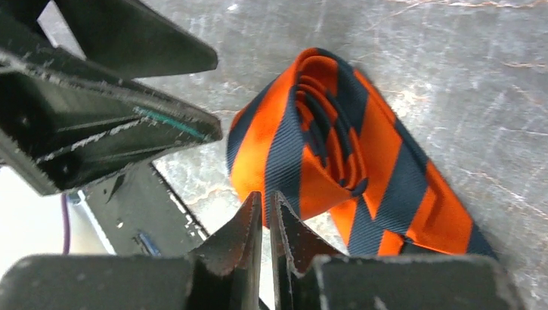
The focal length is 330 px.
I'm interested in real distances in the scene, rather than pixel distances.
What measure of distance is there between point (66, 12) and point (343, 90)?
154 millimetres

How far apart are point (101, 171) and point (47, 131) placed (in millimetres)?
28

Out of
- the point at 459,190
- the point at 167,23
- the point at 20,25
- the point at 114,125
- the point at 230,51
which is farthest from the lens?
the point at 230,51

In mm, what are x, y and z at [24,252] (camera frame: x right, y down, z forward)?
(-410, 160, 523)

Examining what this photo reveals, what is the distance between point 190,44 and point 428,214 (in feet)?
0.526

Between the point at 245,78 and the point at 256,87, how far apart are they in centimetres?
1.4

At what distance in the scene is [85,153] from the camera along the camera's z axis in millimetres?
150

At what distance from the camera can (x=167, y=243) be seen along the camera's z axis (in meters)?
0.298

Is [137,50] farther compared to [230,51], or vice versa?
[230,51]

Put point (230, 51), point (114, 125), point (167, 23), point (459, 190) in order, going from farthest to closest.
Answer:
point (230, 51) → point (167, 23) → point (459, 190) → point (114, 125)

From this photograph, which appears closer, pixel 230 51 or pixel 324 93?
pixel 324 93

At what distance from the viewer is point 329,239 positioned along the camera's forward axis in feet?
0.669

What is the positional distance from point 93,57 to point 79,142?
76 millimetres

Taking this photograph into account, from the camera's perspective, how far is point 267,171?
15.2 centimetres

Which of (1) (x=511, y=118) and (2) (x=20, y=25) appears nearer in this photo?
(2) (x=20, y=25)

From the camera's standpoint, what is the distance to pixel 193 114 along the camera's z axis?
0.150 m

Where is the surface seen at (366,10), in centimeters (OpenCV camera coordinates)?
(5.3, -8.3, 18.9)

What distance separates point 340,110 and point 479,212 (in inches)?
3.35

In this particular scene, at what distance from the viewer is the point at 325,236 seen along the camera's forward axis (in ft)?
0.675

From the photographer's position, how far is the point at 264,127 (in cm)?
15.6

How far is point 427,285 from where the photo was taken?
1.26 inches

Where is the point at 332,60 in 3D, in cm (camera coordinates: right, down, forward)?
(3.2, -5.0, 17.6)

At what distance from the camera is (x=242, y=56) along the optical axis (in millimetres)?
245
